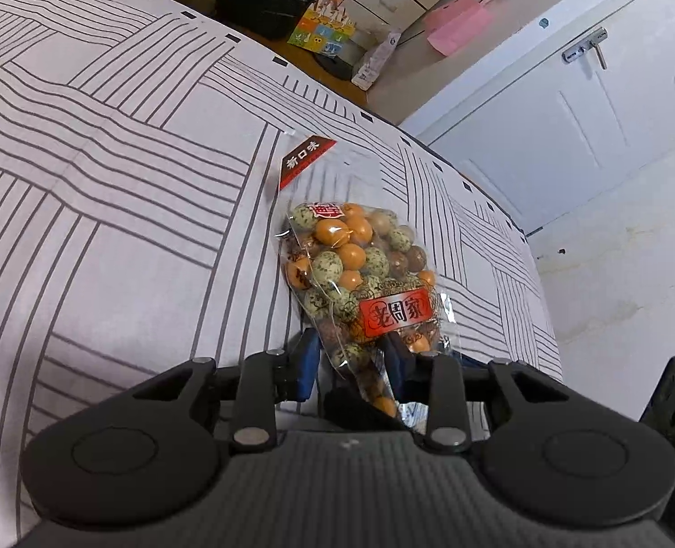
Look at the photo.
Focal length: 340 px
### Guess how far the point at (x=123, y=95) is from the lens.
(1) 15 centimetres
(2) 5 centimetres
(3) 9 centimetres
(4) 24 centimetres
1

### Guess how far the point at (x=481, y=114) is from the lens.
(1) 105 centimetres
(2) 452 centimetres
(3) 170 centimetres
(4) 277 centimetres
1

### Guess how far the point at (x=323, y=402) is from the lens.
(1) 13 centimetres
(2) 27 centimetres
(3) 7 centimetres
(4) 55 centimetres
1

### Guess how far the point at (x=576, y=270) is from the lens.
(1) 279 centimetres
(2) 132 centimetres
2

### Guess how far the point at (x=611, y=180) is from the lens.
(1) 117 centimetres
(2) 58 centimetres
1

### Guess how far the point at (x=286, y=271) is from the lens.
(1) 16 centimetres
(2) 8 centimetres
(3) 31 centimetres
1

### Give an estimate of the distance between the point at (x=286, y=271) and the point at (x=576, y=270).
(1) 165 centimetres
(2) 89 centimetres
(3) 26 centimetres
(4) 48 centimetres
1

